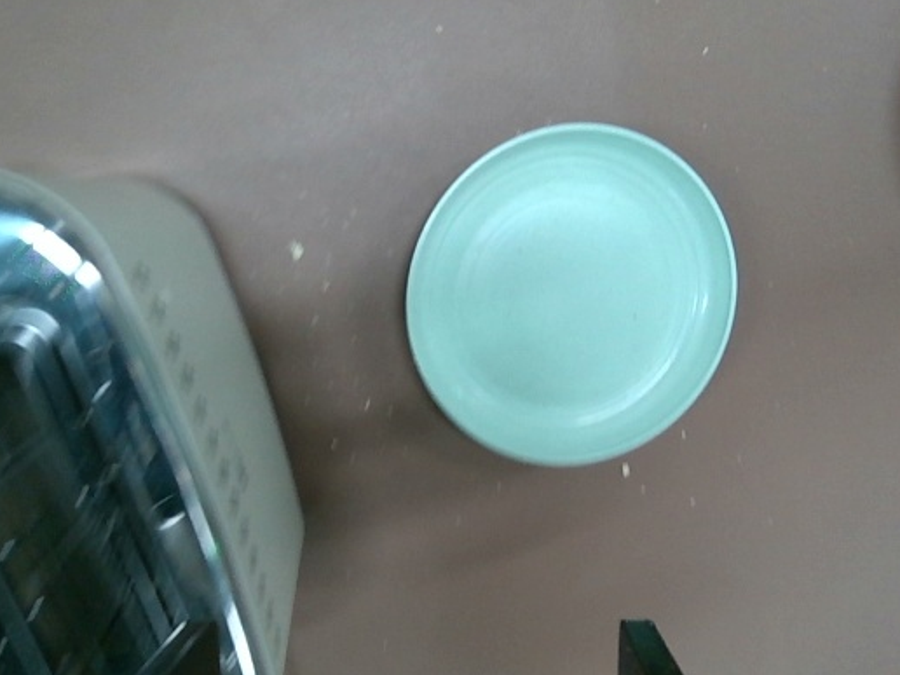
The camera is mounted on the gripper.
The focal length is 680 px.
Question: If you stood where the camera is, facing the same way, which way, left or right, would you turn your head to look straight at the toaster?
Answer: left

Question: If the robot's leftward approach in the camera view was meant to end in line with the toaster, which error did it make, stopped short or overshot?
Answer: stopped short

